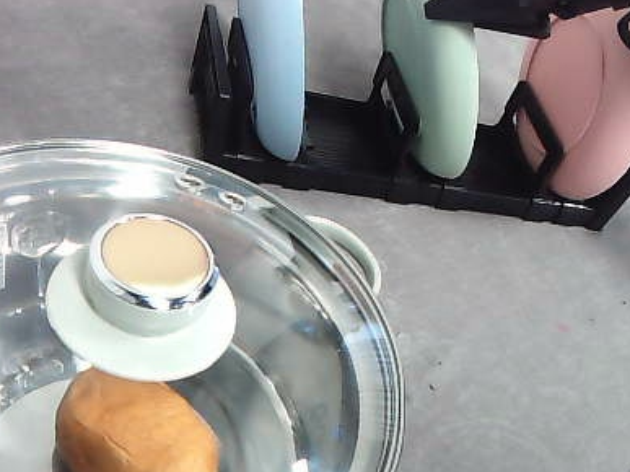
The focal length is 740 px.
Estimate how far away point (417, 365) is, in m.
0.554
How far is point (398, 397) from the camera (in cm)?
34.9
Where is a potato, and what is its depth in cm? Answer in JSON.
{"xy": [139, 454], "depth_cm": 32.5}
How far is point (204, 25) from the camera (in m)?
0.611
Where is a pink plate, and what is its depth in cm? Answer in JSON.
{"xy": [593, 96], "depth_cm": 63.1}
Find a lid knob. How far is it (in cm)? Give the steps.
Location: (148, 264)
Opposite edges: (89, 242), (206, 369)
Span in the image = sqrt((206 - 89)**2 + (369 - 242)**2) = 173 px
Physical span ~ 6.3 cm
Depth = focal length * physical span / span in the image = 740 * 6.3 / 173 = 26.9 cm
